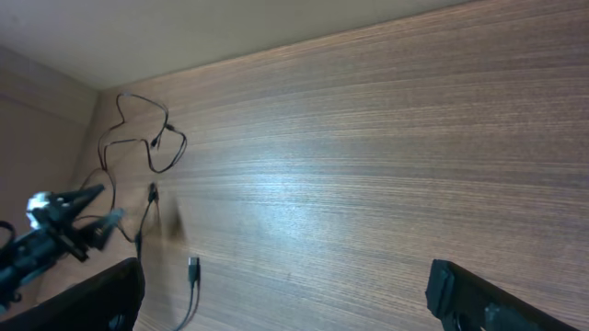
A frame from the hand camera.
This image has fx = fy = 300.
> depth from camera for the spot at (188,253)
51.5cm
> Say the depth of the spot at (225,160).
52.7cm
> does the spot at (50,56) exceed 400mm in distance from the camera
Yes
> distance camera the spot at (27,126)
72.7cm
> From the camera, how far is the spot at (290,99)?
48.8cm
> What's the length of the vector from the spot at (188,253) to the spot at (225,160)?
17.3cm
